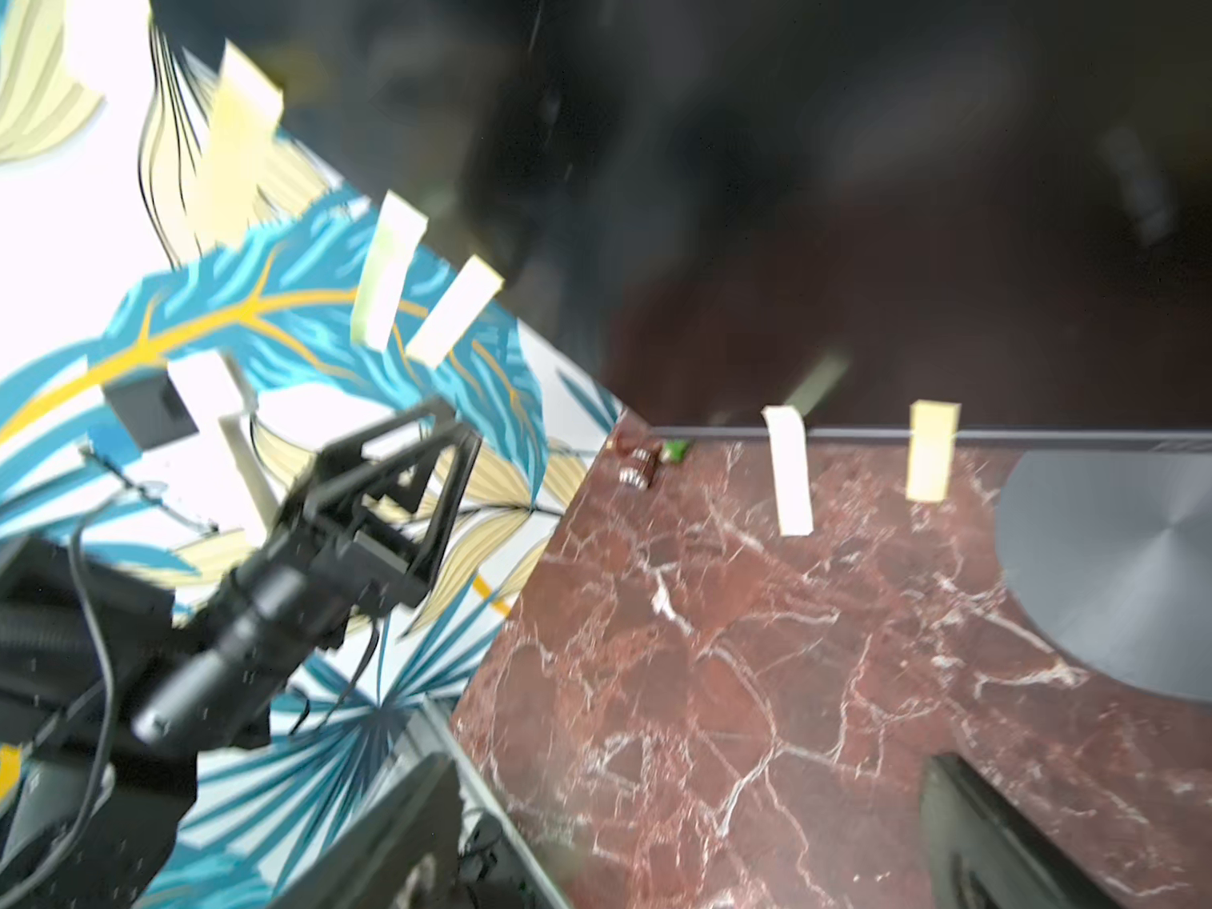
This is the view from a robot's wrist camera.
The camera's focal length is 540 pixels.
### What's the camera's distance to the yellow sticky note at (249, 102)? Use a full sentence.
The distance from the camera to the yellow sticky note at (249, 102) is 21.2cm.

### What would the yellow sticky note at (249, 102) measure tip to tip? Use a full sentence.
In the real world, the longest dimension of the yellow sticky note at (249, 102) is about 7.0cm.

